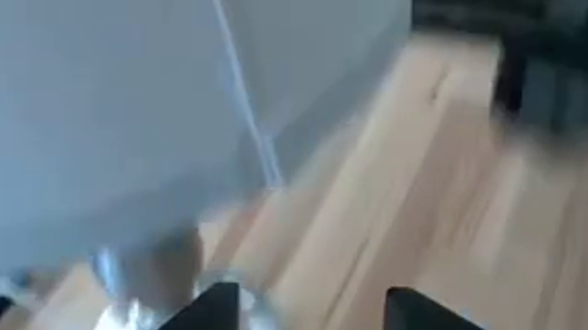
[request] Is the point at (240,128) out past 110mm from the camera?
(A) No
(B) Yes
[reply] B
[request] Is the point at (190,324) out past 63mm from the camera?
(A) Yes
(B) No
[reply] A
[request] Is the point at (232,126) out past 100mm from the camera?
(A) Yes
(B) No
[reply] A
[request] Is the point at (393,184) out past 730mm from the camera?
(A) Yes
(B) No
[reply] B
[request] Is the point at (417,25) out past 300mm from the camera?
(A) No
(B) Yes
[reply] B
[request] Is the point at (46,176) out past 300mm from the camera?
(A) Yes
(B) No
[reply] B
[request] how far away is the point at (318,227) from the camera in this shot
(A) 530mm
(B) 366mm
[reply] A
